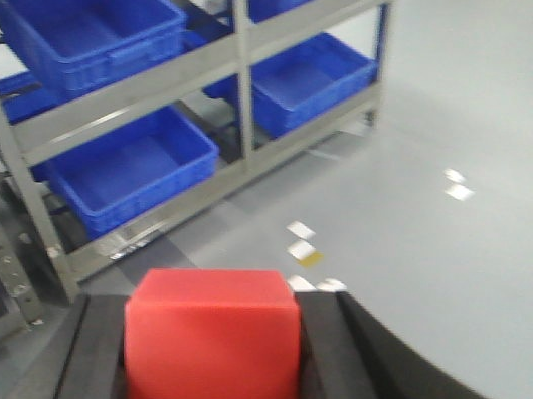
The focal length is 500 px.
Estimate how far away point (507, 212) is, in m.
1.456
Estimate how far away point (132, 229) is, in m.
1.373
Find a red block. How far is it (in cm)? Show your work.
Pixel: (212, 344)
Edges: (125, 359), (298, 359)
Apparent size = 298 − 125 = 173 px
Actual size ≈ 3.3 cm
Distance = focal length × actual size / apparent size = 500 × 3.3 / 173 = 9.5 cm
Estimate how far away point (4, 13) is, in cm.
117.0
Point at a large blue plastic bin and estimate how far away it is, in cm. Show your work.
Pixel: (141, 164)
Edges: (67, 201), (203, 133)
Apparent size = √((203 − 67)² + (201 − 133)²) = 152 px
Actual size ≈ 43.2 cm
Distance = focal length × actual size / apparent size = 500 × 43.2 / 152 = 142.1 cm
